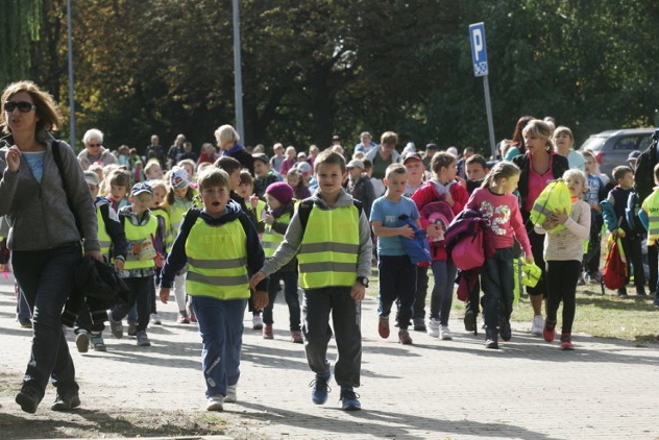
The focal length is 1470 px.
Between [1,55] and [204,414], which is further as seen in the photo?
[1,55]

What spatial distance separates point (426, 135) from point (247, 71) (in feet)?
24.7

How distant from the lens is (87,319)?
39.2ft

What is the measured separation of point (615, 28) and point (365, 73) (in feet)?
32.8

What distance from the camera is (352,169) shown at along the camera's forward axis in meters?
22.5

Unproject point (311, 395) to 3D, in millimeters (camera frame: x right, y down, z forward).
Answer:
(-123, 1188, 9946)

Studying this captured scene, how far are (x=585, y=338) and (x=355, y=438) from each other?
6281 mm

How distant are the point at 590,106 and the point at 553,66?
2.05m

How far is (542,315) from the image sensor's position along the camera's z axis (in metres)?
15.7

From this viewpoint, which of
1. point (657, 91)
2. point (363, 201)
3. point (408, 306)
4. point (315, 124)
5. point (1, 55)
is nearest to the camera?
point (408, 306)

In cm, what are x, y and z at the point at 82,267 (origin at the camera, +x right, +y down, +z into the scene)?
(-147, 28, 877)

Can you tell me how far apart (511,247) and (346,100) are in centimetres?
4153

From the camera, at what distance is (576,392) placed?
1016cm

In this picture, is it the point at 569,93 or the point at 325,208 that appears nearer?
the point at 325,208

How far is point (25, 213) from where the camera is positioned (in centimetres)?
877

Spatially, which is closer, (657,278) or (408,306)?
(408,306)

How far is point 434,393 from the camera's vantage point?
10243 millimetres

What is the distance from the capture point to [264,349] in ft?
43.3

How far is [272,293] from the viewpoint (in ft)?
47.5

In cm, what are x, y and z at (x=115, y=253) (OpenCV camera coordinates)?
(-182, 29, 1249)

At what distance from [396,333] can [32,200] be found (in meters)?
6.59

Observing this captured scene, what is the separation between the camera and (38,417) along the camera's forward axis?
8.78m

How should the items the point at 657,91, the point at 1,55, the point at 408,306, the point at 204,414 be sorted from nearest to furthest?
the point at 204,414 < the point at 408,306 < the point at 1,55 < the point at 657,91
